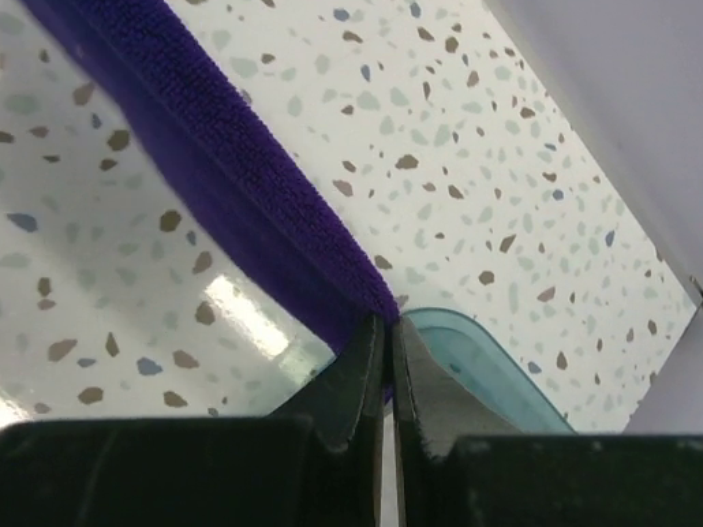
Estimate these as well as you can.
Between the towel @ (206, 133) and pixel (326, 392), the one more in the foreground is pixel (326, 392).
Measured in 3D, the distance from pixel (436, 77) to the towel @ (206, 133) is 17.4 inches.
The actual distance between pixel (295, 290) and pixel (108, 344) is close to 12.2 inches.
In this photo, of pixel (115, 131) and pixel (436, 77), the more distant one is pixel (436, 77).
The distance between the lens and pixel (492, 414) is 3.1 inches.
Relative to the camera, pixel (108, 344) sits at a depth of 16.1 inches.
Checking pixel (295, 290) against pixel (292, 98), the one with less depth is pixel (295, 290).
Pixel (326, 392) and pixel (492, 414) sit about 1.1 inches from each other.
